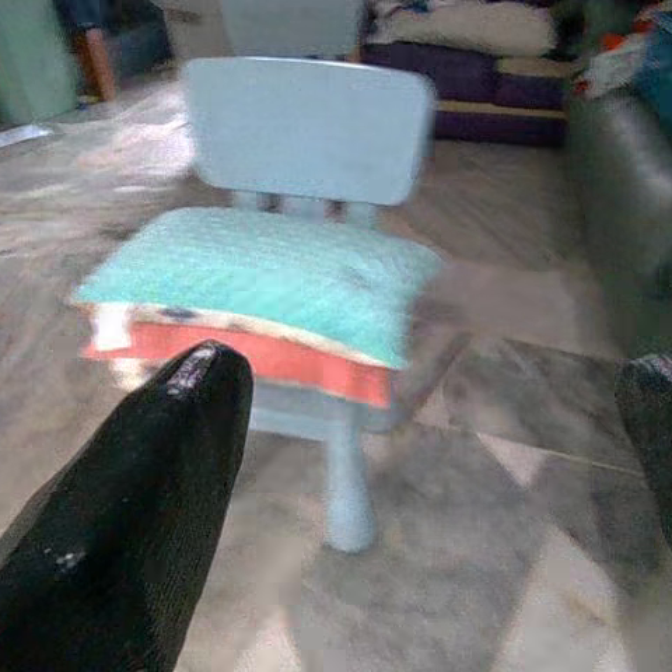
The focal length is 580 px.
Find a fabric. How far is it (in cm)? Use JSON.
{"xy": [339, 283], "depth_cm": 72.9}
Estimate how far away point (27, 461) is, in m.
1.07
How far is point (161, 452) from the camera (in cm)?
6.9
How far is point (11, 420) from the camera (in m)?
1.15
